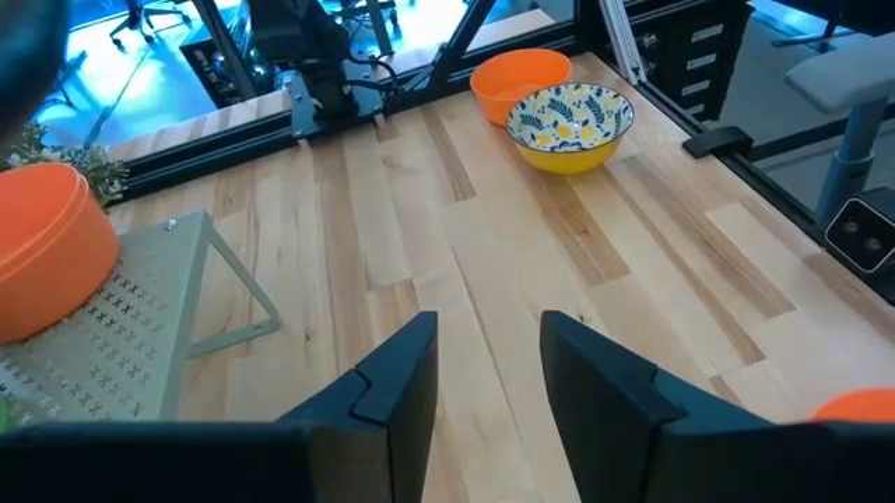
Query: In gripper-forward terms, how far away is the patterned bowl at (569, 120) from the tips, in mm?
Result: 412
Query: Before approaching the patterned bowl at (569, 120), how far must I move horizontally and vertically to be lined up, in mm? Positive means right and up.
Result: (+117, +26)
